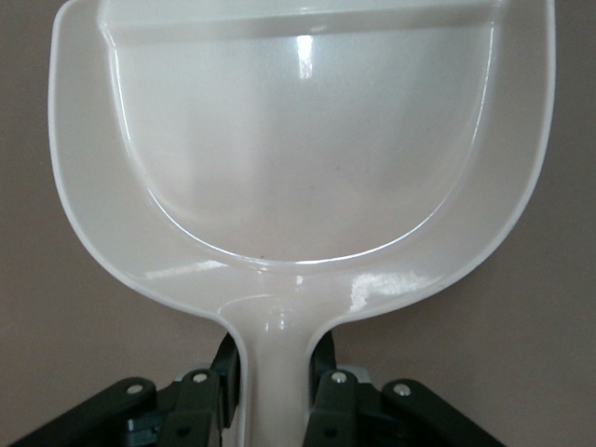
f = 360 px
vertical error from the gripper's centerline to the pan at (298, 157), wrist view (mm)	up 97
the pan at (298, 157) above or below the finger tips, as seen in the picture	above
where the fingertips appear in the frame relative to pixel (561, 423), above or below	above
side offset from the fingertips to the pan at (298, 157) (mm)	right 9
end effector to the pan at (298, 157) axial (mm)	38
